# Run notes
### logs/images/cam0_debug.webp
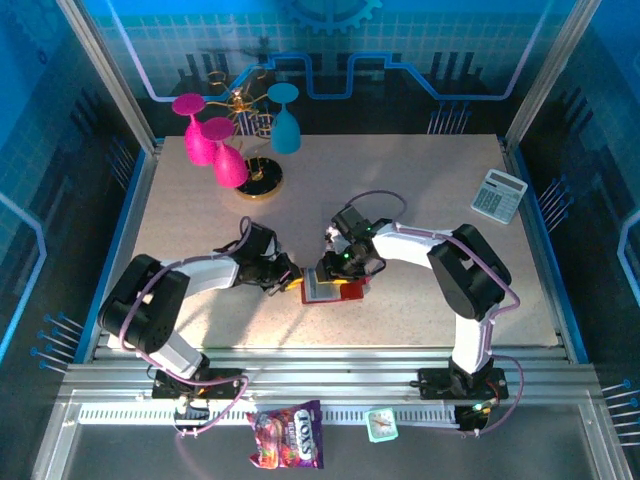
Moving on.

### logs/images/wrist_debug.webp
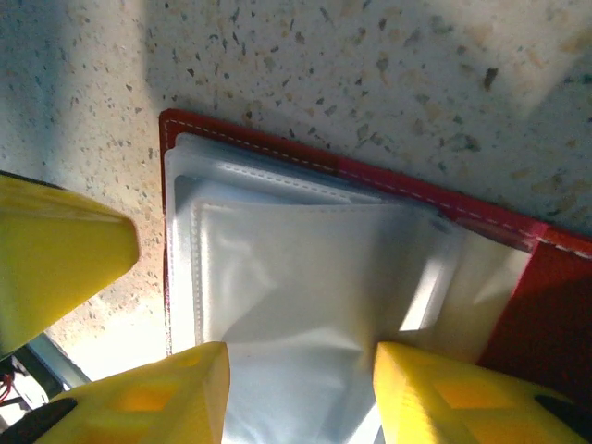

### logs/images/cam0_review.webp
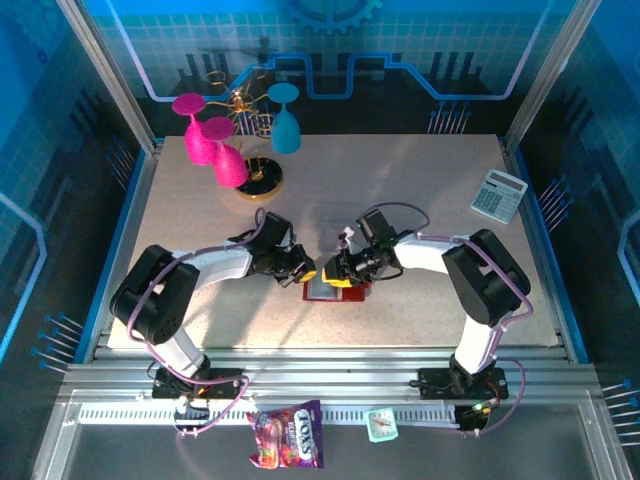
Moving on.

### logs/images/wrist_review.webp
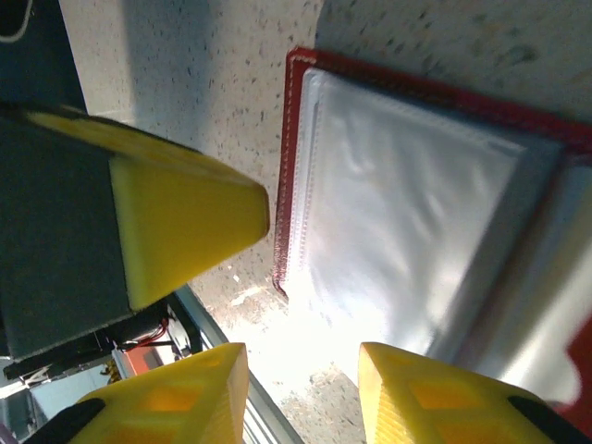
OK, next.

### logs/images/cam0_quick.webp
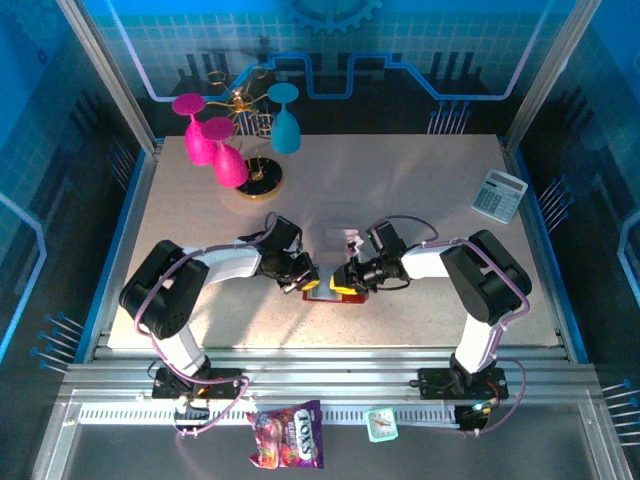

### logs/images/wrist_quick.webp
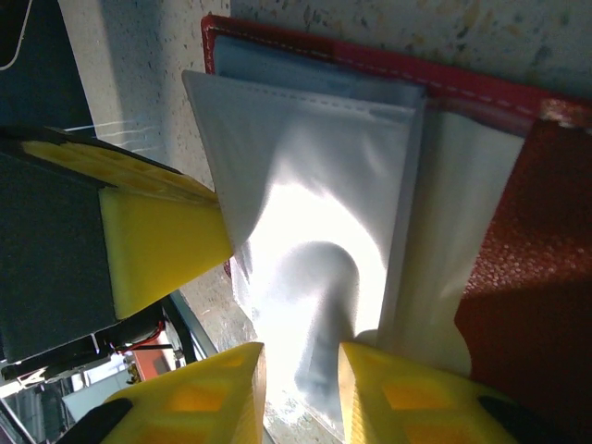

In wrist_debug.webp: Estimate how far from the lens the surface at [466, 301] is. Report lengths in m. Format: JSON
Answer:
{"answer_m": 0.077}
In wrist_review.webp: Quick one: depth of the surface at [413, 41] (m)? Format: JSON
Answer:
{"answer_m": 0.087}
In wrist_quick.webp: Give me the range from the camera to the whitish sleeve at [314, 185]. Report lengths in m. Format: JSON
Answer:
{"answer_m": 0.082}
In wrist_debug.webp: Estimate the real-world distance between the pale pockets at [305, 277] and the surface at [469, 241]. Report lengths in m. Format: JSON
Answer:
{"answer_m": 0.041}
